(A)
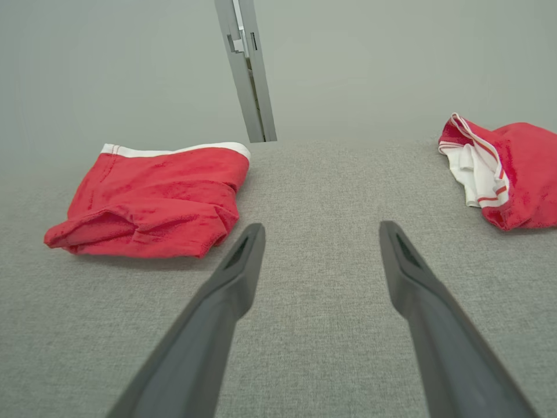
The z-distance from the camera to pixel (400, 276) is 7.8 cm.
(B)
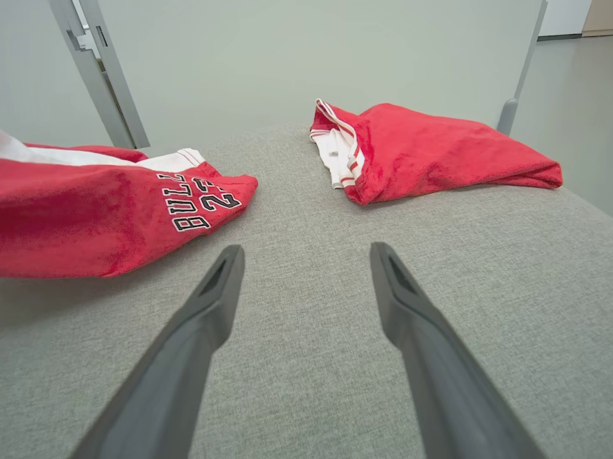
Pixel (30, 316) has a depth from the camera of 19.8 cm.
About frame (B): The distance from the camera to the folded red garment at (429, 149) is 29.9 cm.
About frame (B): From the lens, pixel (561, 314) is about 19.9 cm away.
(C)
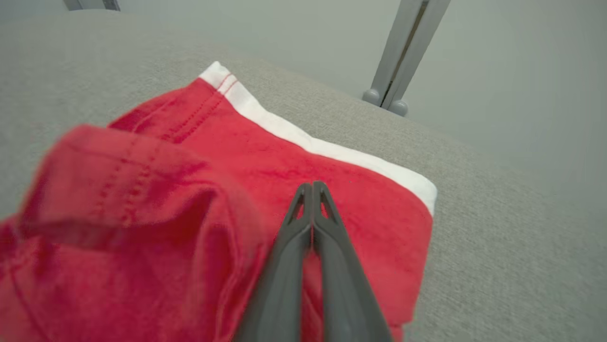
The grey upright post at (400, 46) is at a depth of 46.0 cm.
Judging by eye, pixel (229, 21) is 60.7 cm from the camera.
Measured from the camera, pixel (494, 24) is 36.7 cm away.
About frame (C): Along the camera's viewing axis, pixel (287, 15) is 52.3 cm out.
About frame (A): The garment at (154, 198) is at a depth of 26.3 cm.
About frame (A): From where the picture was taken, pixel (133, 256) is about 24.1 cm away.
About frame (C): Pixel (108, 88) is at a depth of 22.2 cm.
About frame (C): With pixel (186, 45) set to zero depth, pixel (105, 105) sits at -10.6 cm.
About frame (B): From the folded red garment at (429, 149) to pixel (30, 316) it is 34.3 cm.
